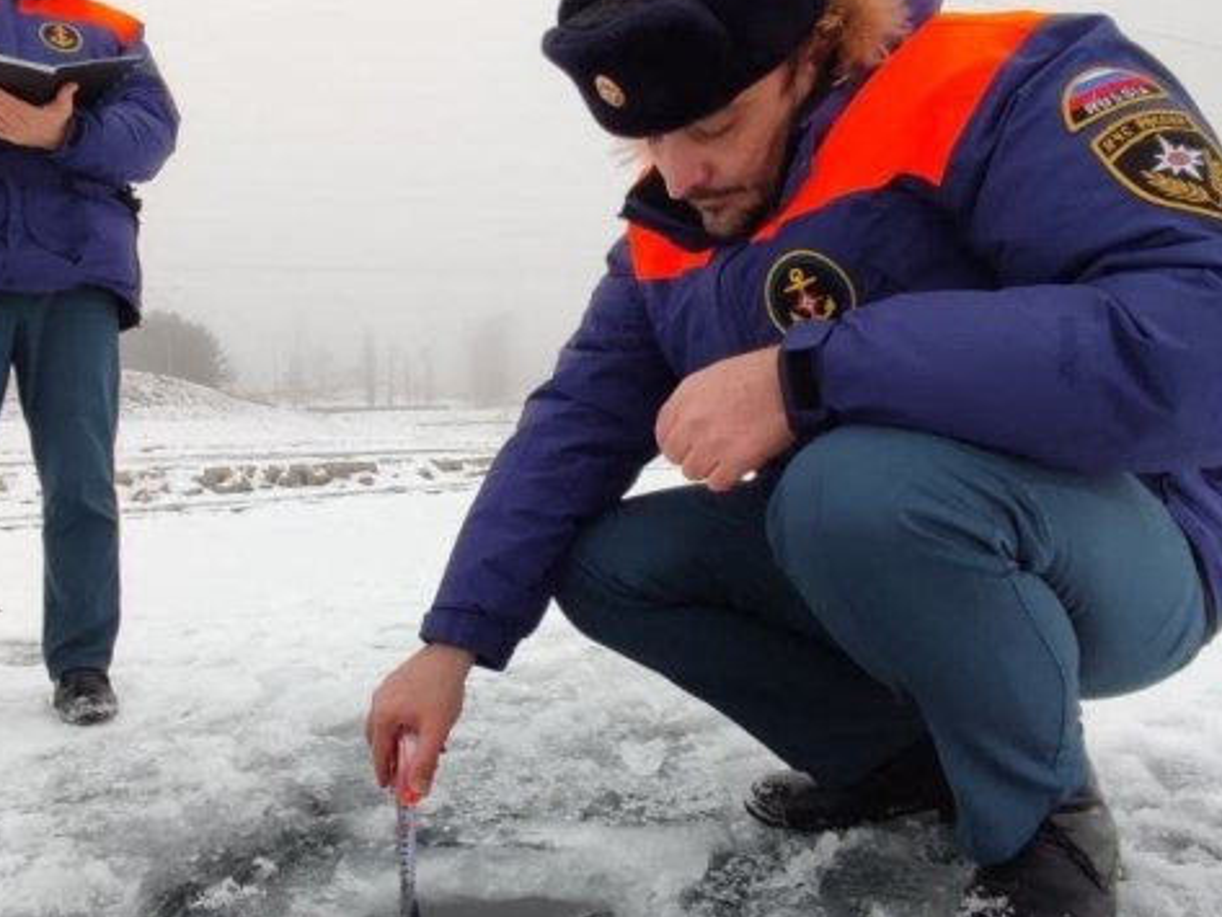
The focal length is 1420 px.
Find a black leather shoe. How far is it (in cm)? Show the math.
Position in the image: (859, 796)
Endpoints: (745, 809), (944, 781)
Size in the image = sqrt((944 - 745)**2 + (809 - 781)**2) = 201 px
Real size ~ 23.5 cm
Depth = focal length * real size / size in the image = 1420 * 23.5 / 201 = 166.0 cm
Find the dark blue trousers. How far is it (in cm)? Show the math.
Position in the image: (900, 613)
Endpoints: (564, 577), (1200, 644)
Size in the image = sqrt((1200 - 564)**2 + (644 - 577)**2) = 640 px
Real size ~ 59.8 cm
Depth = focal length * real size / size in the image = 1420 * 59.8 / 640 = 132.7 cm
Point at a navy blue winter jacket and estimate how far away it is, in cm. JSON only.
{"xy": [941, 306], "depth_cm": 124.0}
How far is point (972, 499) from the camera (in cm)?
125.3
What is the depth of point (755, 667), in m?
1.661
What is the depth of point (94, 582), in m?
2.328
